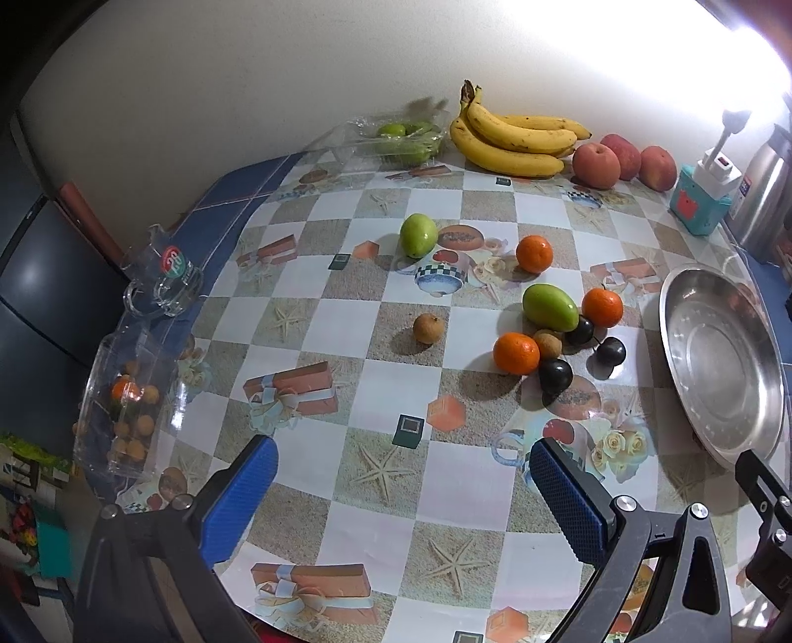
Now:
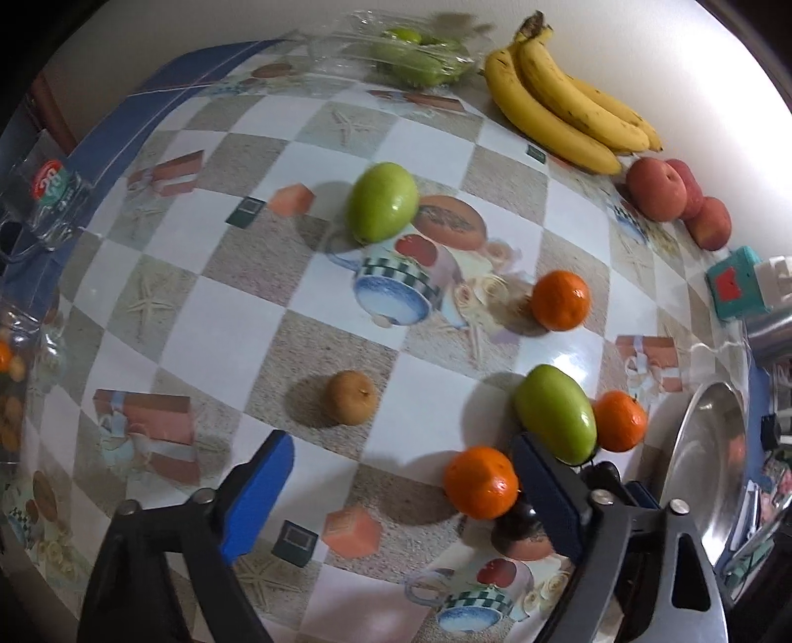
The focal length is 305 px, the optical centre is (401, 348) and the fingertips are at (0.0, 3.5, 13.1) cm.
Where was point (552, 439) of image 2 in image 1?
[550, 319]
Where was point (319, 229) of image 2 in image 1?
[388, 260]
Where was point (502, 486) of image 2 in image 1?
[528, 347]
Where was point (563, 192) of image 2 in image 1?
[526, 197]
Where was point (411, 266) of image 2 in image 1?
[444, 265]
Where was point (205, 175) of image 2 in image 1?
[301, 248]
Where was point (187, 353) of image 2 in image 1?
[320, 339]
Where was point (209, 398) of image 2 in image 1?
[341, 357]
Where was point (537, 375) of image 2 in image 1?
[530, 290]
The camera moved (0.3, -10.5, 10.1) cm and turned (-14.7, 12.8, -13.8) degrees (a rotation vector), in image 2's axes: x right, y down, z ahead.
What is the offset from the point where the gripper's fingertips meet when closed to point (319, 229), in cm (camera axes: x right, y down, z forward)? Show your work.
Same point in image 1: (388, 260)
Lens distortion: too large to triangulate
Estimated depth ~ 17.2 cm
Right of the camera ~ -5.0 cm
Down from the camera ~ -7.3 cm
From the fingertips = (right, down, depth) - fingertips = (-5.0, -7.3, 17.2) - (0.0, 3.5, 13.1) = (-5.0, -10.8, 4.1) cm
Would the fingertips close on that exact spot? no
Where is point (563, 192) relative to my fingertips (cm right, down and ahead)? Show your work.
Same point in image 1: (526, 197)
Lens distortion: too large to triangulate
Estimated depth ~ 20.5 cm
Right of the camera ~ 13.6 cm
Down from the camera ~ -13.2 cm
From the fingertips = (right, down, depth) - fingertips = (13.6, -13.2, 20.5) - (0.0, 3.5, 13.1) = (13.6, -16.7, 7.4) cm
Would the fingertips close on that exact spot? no
